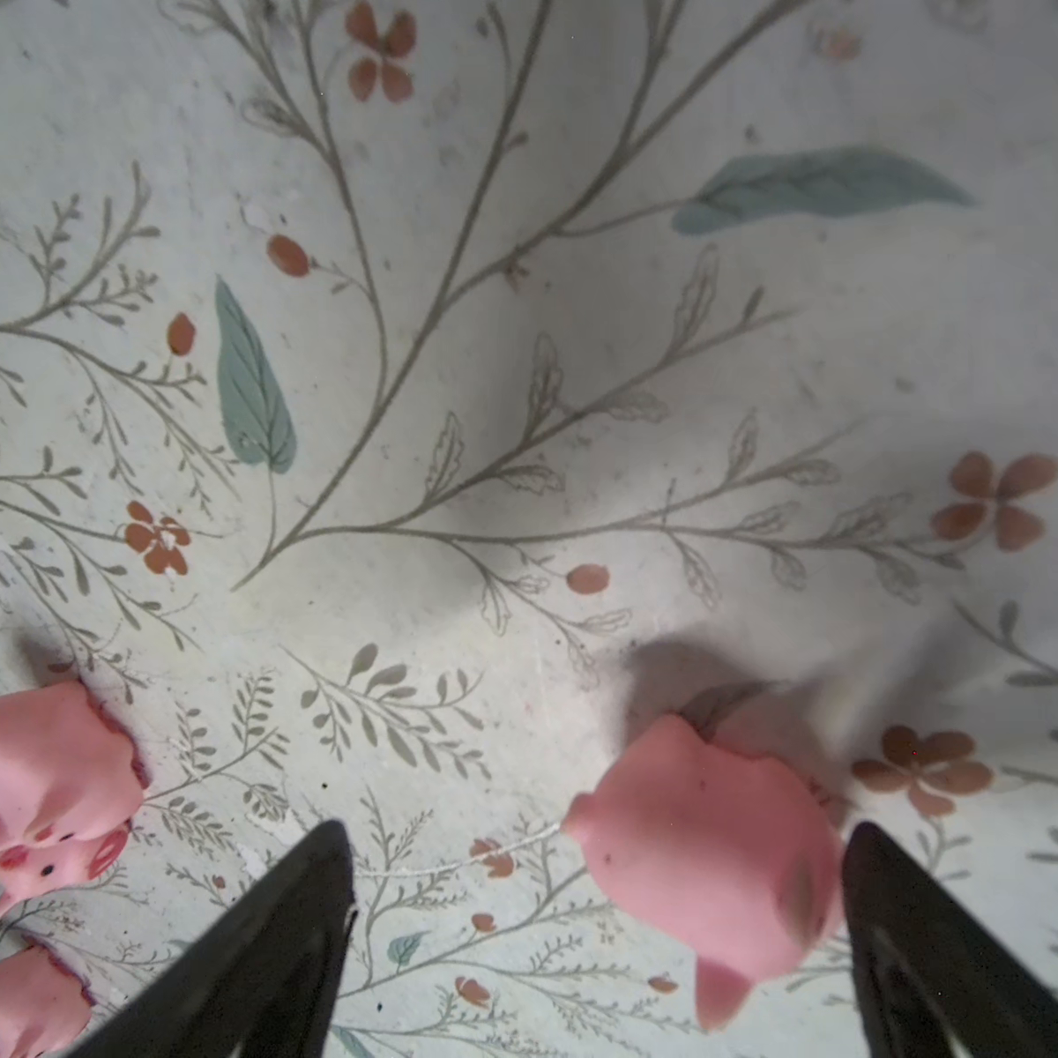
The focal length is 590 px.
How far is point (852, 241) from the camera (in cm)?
7.5
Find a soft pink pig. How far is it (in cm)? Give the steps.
Location: (708, 839)
Edge pixels: (632, 915), (807, 787)
Apparent span = √((807 − 632)² + (915 − 787)²) = 217 px
True span ≈ 3.6 cm
Depth = focal length × true span / apparent span = 590 × 3.6 / 217 = 9.8 cm
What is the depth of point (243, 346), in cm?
10.8
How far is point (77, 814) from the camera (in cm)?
15.7
